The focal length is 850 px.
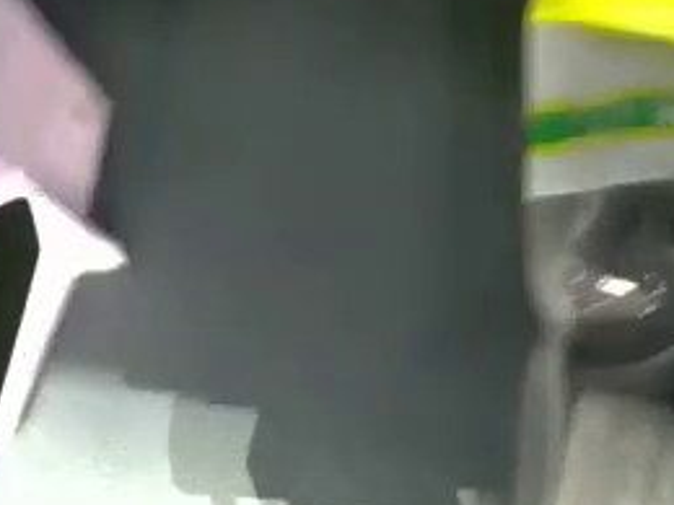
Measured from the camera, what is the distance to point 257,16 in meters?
0.208

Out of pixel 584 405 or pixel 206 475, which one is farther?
pixel 206 475

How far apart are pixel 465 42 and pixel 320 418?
9.6 centimetres

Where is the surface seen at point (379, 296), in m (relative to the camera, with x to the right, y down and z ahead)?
(0.009, 0.010, 0.194)

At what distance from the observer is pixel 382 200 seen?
19.9 centimetres

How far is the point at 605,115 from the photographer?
0.573ft

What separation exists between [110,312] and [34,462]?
0.037 metres

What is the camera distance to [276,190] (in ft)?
0.655

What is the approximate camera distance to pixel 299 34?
0.207 metres

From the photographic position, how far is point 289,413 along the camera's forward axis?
18.9cm

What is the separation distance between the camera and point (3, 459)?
7.36 inches

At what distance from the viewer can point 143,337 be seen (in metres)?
0.193

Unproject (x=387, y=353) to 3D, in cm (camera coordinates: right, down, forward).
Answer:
(1.1, 2.3, 19.2)

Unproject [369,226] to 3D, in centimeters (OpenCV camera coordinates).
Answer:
(0.7, -0.6, 19.8)

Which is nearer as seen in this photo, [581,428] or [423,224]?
[581,428]

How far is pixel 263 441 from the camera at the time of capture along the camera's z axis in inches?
7.38

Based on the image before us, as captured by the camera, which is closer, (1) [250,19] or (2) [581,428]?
(2) [581,428]

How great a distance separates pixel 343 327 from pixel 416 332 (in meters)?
0.016

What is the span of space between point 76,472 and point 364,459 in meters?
0.064

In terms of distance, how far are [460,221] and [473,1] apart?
55 millimetres

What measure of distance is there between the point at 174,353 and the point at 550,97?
9.9 cm
